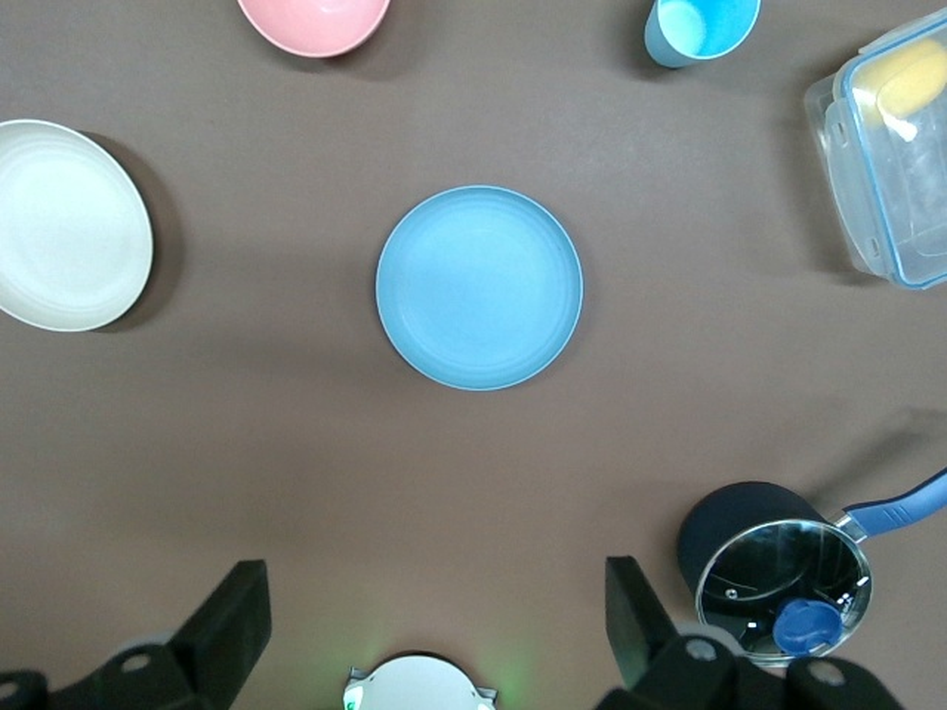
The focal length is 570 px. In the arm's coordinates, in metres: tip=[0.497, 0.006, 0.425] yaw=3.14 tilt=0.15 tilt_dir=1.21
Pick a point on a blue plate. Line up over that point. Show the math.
Blue plate: at (478, 289)
Where the gripper would land: (484, 307)
Offset right in the image ≈ -0.006 m
Offset up in the image ≈ 0.018 m
Image right, in the arm's axes = (cos(yaw), sin(yaw)) = (cos(3.14), sin(3.14)) = (-1.000, 0.002)
Image up, in the arm's axes = (-sin(yaw), cos(yaw)) = (-0.002, -1.000)
Move = offset right × image right + offset up × image up = -0.006 × (-1.000, 0.002) + 0.018 × (-0.002, -1.000) = (0.006, -0.018) m
Goal = tip + move = (0.497, 0.006) + (0.006, -0.018) = (0.503, -0.012) m
Length of the move = √(0.006² + (-0.018)²) = 0.019 m
Lined up before the move (within 0.02 m)? 0.019 < 0.02, so yes
